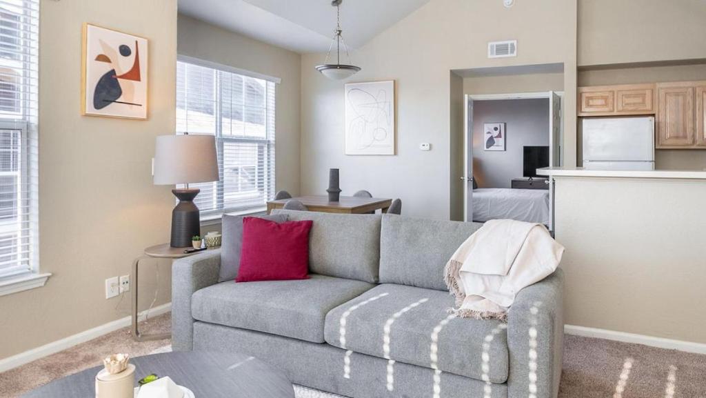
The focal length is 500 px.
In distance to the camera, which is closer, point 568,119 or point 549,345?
point 549,345

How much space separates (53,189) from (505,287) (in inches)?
105

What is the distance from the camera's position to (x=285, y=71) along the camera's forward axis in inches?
257

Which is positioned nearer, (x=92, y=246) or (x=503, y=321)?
(x=503, y=321)

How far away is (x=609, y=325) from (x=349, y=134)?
414 cm

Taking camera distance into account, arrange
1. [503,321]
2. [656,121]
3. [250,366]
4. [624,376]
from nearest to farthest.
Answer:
[250,366] < [503,321] < [624,376] < [656,121]

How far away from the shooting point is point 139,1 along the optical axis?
357 cm

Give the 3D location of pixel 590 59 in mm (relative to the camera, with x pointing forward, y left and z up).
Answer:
(5527, -2612, 1532)

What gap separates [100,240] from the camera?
336 centimetres

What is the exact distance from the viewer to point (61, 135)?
10.1ft

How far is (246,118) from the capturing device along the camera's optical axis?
5.86 m

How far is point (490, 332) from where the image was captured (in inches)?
84.7

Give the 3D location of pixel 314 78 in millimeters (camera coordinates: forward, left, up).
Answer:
(6848, 521, 1635)

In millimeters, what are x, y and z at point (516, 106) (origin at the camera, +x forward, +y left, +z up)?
(9750, -3163, 1792)

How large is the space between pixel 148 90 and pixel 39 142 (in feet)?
2.91

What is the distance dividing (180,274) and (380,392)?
1338 millimetres

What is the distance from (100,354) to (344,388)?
5.36ft

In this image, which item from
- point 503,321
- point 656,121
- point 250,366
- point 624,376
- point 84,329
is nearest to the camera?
point 250,366

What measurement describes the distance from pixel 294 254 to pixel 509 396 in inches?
58.6

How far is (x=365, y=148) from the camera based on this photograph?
21.5 feet

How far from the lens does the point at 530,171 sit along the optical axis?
31.6 feet

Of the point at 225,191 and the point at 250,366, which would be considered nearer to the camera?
the point at 250,366

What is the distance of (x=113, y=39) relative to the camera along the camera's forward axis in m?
3.36
